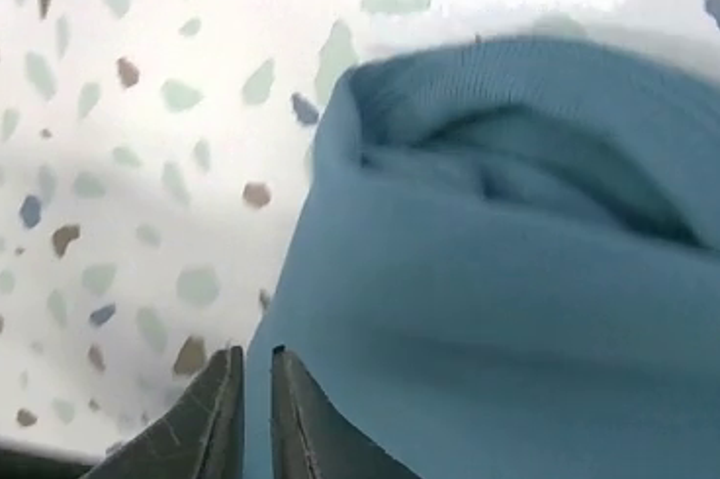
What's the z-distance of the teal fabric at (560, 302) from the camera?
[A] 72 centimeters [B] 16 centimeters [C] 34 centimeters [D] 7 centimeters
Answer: [B]
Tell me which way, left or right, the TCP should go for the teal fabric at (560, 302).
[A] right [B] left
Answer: [A]
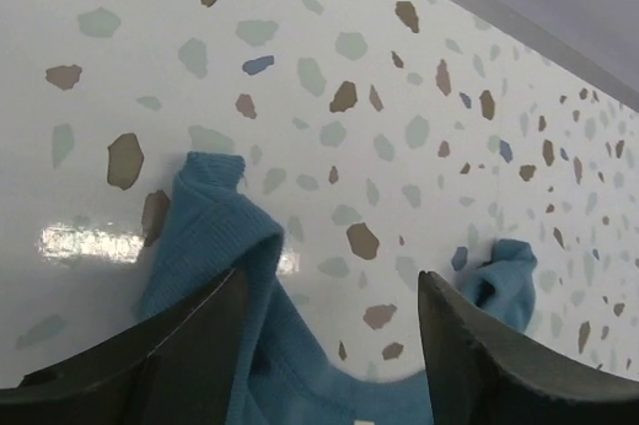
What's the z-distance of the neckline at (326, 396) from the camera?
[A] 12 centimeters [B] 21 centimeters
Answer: [B]
